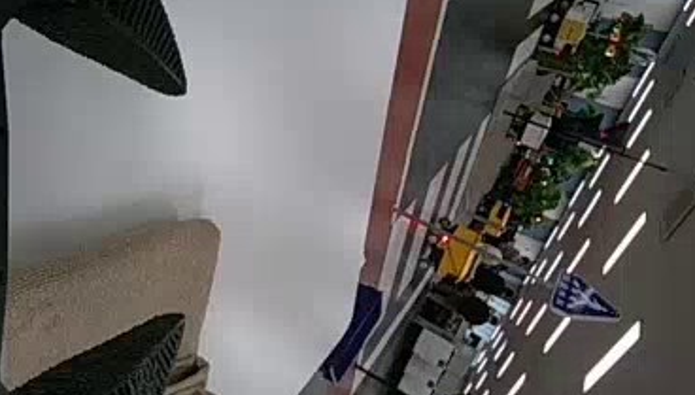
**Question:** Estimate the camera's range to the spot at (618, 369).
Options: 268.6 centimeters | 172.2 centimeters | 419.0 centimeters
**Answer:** 419.0 centimeters

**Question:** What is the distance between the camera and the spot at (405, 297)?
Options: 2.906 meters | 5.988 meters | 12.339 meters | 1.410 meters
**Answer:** 5.988 meters

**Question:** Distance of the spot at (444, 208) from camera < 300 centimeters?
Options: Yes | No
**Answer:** No

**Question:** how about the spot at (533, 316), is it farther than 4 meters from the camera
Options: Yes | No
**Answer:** Yes

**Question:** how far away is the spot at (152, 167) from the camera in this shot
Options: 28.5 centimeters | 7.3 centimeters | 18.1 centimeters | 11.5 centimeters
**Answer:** 28.5 centimeters

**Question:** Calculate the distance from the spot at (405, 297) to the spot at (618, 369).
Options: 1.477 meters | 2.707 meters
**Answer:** 2.707 meters

